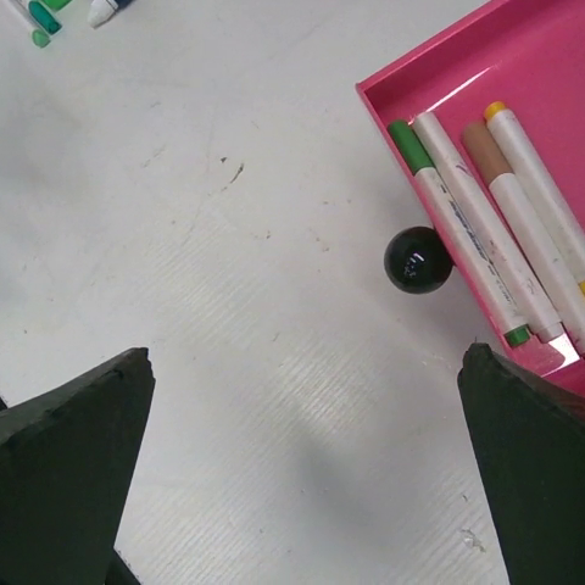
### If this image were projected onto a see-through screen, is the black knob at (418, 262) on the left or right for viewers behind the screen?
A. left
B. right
A

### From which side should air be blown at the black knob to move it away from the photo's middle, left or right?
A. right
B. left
B

